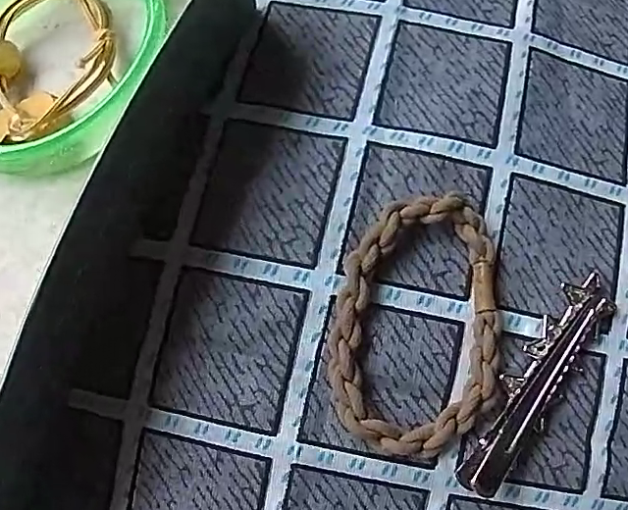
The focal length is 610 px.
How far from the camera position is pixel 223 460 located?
0.470 ft

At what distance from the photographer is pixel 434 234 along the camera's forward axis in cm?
15.6

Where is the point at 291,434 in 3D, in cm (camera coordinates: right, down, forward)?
(-0.6, 4.4, 14.3)

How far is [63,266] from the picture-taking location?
4.96 inches

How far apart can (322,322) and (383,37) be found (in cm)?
8.6

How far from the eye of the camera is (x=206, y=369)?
0.149 meters

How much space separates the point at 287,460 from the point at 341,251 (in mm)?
54

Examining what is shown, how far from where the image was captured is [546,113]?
0.536 ft

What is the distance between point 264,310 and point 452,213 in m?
0.053

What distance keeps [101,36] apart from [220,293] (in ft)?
0.279

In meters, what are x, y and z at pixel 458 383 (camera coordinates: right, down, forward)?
(0.036, 0.032, 0.145)

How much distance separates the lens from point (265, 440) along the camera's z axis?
0.469 ft

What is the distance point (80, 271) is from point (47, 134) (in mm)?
48

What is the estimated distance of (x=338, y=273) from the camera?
0.153m

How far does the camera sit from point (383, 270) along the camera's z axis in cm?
15.4

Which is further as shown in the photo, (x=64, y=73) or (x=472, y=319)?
(x=64, y=73)

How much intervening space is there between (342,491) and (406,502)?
1.6 centimetres

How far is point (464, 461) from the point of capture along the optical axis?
0.138 m

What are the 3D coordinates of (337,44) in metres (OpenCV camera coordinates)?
(0.006, -0.063, 0.172)

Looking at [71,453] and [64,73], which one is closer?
[71,453]
